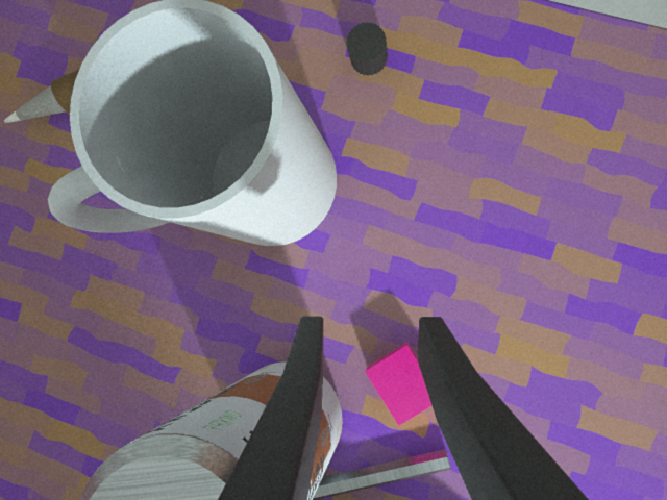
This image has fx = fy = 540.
Which horizontal and vertical shift centers the end effector on the driver bit?
1.3 cm to the right; 10.4 cm down
Which horizontal and vertical shift centers the end effector on the block?
2.0 cm to the right; 6.2 cm down
Which horizontal and vertical shift centers the end effector on the mug?
7.1 cm to the left; 4.6 cm up
Which horizontal and vertical shift centers the end effector on the can?
4.1 cm to the left; 2.1 cm down
Which horizontal and vertical shift centers the end effector on the point at (650, 180)?
13.4 cm to the right; 2.4 cm up
Which horizontal and vertical shift centers the end effector on the point at (263, 92)?
3.9 cm to the left; 6.3 cm up
How far must the jaws travel forward to reach the level of the mug?
11.1 cm
In gripper-forward terms, how far away is the cap from the tips?
13.5 cm
